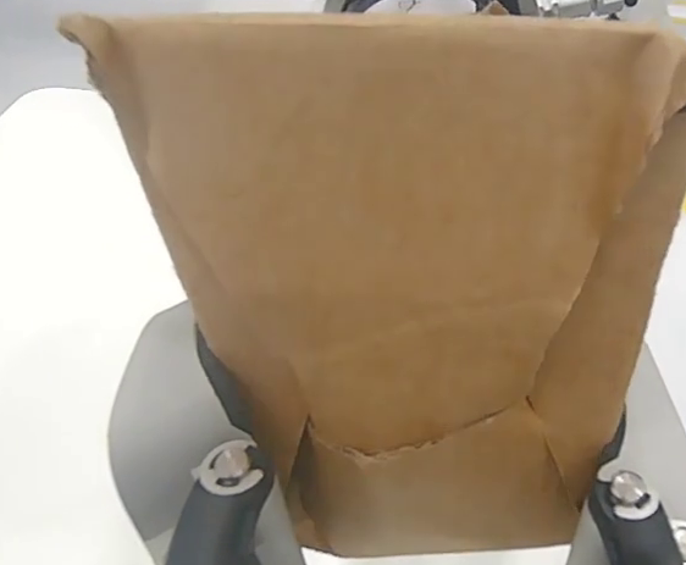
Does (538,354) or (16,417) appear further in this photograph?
(16,417)

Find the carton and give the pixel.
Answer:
(402, 242)

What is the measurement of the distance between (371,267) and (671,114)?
4.4 centimetres

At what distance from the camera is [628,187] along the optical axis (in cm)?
7.3

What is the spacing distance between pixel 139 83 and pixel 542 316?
6.2cm

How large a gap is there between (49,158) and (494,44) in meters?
0.612

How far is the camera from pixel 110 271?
0.480 meters

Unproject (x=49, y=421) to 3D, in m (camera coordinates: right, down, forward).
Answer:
(-0.179, 0.086, 0.377)

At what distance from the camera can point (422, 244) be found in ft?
0.271

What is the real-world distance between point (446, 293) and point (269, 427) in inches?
1.60

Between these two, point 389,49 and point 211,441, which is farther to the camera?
point 211,441

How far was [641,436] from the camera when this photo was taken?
0.302ft

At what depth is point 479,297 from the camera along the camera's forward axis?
8.6 cm

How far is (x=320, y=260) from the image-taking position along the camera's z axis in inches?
3.39

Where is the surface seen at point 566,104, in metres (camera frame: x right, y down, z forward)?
(0.027, -0.022, 0.071)

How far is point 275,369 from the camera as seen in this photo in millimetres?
98

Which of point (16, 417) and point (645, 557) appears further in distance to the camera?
point (16, 417)

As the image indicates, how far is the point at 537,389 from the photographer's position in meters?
0.093
